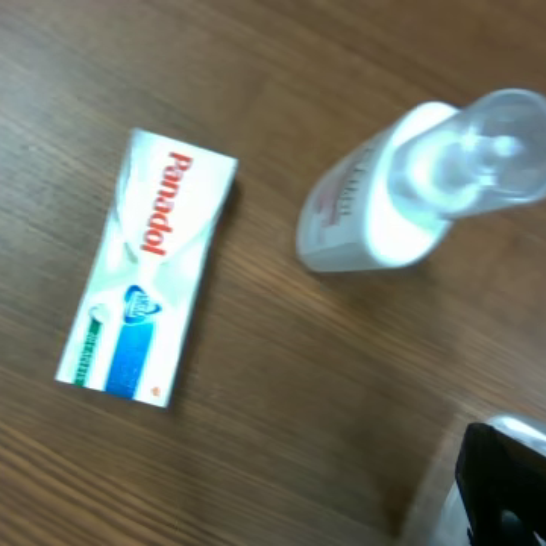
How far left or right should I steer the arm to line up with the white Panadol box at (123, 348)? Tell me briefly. 4.4 cm left, more or less.
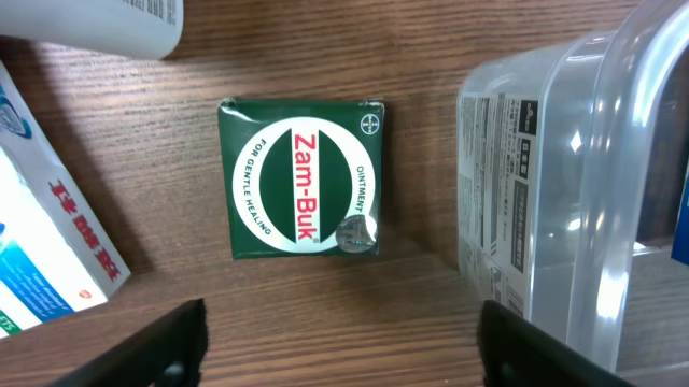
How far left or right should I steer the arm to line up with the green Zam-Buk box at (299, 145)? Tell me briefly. 1.6 cm left, more or less.
